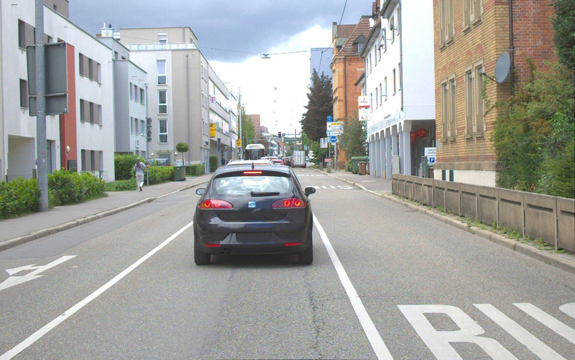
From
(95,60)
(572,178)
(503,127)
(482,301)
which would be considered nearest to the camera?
(482,301)

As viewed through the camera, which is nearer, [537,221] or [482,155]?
[537,221]

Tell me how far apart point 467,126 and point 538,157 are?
970cm

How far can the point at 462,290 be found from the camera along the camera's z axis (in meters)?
12.0

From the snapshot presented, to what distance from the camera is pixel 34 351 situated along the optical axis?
28.2 feet

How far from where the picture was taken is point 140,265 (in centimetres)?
1528

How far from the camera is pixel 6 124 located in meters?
43.9

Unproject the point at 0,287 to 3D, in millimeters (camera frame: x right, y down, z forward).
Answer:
(-3686, 1430, 13271)

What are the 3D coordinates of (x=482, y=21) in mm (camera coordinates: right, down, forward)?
(5833, -4566, 30412)

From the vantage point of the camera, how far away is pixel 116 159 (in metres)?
70.5

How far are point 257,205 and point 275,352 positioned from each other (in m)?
5.85

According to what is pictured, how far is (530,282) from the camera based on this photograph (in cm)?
1282

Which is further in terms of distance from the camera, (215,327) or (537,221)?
(537,221)

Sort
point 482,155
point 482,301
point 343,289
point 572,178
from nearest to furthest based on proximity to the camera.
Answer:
point 482,301, point 343,289, point 572,178, point 482,155

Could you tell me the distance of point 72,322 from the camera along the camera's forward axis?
10.1m

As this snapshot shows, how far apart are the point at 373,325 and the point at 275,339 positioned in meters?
1.24

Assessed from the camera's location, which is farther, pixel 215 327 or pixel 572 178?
pixel 572 178

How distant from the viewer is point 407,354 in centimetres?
836

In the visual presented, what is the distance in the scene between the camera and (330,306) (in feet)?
36.0

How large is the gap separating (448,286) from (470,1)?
21.6 m

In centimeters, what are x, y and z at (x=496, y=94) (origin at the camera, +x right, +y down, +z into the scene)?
(591, -227, 2874)

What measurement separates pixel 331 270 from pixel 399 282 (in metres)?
1.53

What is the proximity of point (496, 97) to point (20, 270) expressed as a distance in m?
15.6
